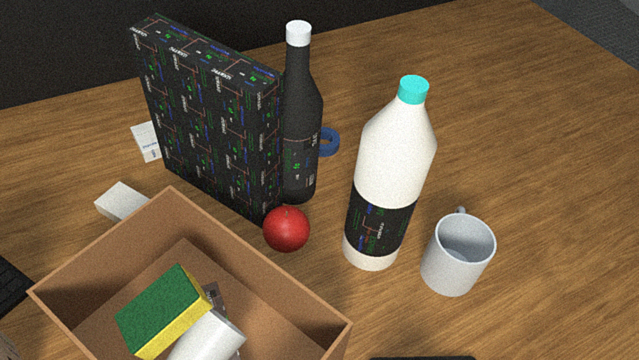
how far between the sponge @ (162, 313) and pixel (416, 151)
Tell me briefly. Roughly 325 millimeters in a straight line.
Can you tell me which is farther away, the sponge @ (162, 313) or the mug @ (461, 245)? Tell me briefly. the mug
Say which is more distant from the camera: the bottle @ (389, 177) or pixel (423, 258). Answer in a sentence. The farther one is pixel (423, 258).
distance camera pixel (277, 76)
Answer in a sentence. That's 537 millimeters.
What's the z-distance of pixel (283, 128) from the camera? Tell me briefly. Roughly 624 millimeters.
